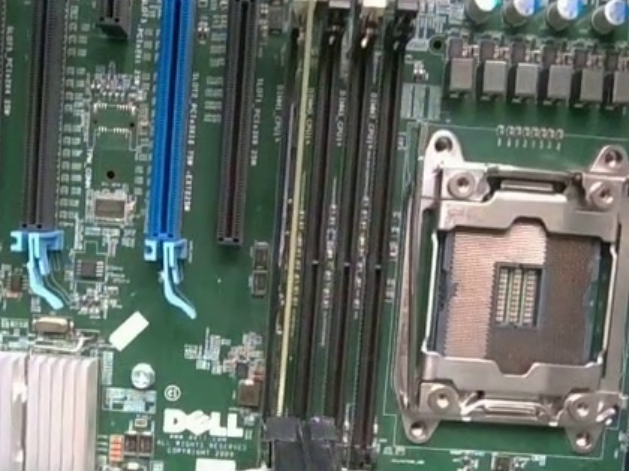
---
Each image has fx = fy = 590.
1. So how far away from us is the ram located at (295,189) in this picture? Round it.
About 0.18 metres.
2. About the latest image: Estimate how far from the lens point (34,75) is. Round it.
About 0.18 metres.
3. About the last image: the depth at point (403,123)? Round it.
About 0.20 metres.
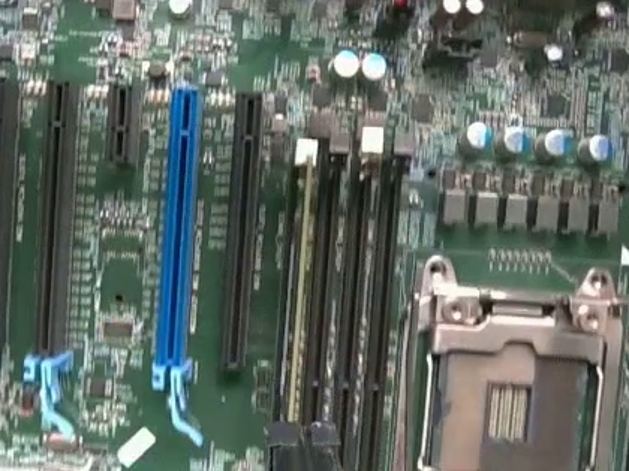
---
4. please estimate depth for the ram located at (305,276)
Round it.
About 0.20 metres.
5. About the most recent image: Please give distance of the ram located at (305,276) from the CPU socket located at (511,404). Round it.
About 0.08 metres.
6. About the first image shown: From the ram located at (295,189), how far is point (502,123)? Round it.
About 0.07 metres.
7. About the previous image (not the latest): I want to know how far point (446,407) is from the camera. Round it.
About 0.20 metres.
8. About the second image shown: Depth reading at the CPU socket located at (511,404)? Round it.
About 0.21 metres.
